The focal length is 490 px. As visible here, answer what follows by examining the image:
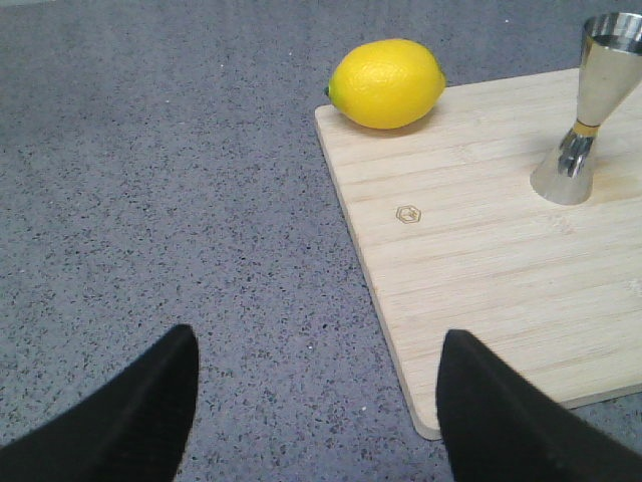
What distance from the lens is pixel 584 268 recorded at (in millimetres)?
308

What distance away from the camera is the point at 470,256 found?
315 mm

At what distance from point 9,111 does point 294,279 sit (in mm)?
334

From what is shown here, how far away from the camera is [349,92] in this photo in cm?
36.9

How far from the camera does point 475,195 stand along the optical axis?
35.1cm

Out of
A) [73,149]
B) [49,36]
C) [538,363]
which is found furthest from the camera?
[49,36]

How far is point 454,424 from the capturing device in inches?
4.15

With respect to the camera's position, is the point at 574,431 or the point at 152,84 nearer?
the point at 574,431

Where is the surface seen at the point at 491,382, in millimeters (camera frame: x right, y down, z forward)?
(31, 30, 93)

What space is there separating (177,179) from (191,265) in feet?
0.30

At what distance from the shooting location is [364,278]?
1.077 ft

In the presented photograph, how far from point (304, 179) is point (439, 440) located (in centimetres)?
21.3

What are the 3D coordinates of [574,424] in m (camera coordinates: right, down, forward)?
(0.040, 0.032, 0.079)

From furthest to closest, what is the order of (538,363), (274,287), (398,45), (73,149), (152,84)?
(152,84) → (73,149) → (398,45) → (274,287) → (538,363)

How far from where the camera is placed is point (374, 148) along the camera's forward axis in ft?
1.27

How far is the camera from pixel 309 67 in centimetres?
50.4

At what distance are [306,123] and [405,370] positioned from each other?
251mm

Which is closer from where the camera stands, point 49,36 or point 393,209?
point 393,209

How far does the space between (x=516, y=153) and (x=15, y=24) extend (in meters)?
0.57

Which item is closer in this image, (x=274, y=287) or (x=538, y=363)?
(x=538, y=363)

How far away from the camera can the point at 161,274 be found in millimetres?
335

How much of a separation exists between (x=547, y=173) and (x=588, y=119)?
4.8 centimetres

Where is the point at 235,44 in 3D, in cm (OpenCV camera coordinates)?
(-9.4, -19.0, 53.8)
